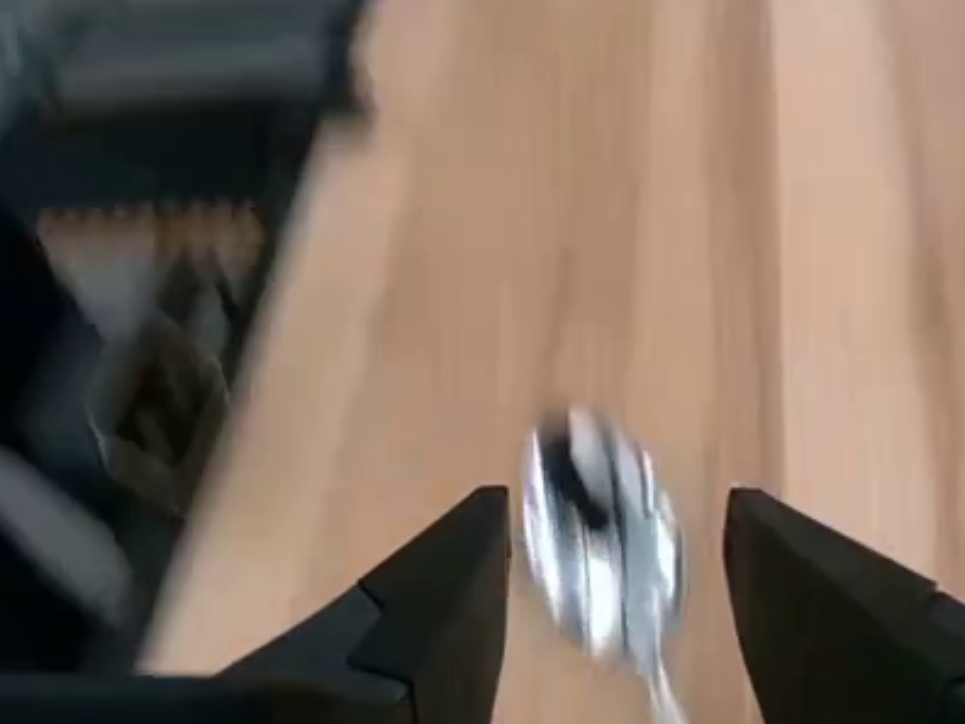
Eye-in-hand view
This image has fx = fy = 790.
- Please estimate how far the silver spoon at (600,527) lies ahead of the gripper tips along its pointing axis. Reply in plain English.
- Measured along the approach axis, the fingertips are short of the silver spoon at (600,527) by 7.9 cm.
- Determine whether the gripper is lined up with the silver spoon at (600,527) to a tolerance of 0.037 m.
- no
